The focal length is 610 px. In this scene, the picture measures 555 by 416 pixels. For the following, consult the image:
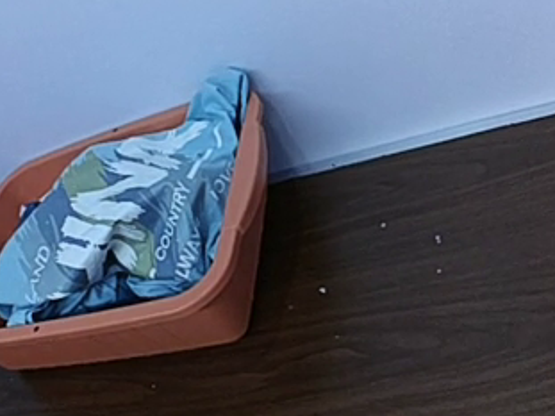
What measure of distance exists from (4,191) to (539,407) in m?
0.647

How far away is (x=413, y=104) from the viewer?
0.619 m

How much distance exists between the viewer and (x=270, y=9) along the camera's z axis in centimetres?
56.6

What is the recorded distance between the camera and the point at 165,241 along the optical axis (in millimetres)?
522

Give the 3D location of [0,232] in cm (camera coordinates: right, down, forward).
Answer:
(-34.0, 3.0, 69.1)

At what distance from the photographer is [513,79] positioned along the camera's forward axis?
1.913ft

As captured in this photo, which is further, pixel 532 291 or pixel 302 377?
pixel 302 377

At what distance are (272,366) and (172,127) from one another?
29.2 cm

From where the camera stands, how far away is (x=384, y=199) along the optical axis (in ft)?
1.931

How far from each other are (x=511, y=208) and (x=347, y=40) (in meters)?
0.227

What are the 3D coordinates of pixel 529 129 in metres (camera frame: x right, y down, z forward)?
(0.252, -0.079, 0.570)

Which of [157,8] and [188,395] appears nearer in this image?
[188,395]

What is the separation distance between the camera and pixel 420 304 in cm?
48.5

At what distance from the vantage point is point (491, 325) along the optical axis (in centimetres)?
44.4

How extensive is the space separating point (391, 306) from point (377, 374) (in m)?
0.065

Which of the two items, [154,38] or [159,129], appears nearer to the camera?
[154,38]

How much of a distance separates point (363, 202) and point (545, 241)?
18.9 centimetres

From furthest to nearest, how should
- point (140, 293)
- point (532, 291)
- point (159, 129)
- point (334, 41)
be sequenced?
point (159, 129) > point (334, 41) > point (140, 293) > point (532, 291)

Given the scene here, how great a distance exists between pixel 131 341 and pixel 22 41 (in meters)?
0.353

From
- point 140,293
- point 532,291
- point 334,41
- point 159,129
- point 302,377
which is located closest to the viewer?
point 532,291

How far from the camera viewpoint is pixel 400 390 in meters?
0.439

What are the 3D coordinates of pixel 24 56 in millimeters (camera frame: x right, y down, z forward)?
(-287, -169, 630)

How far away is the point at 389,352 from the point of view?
467mm
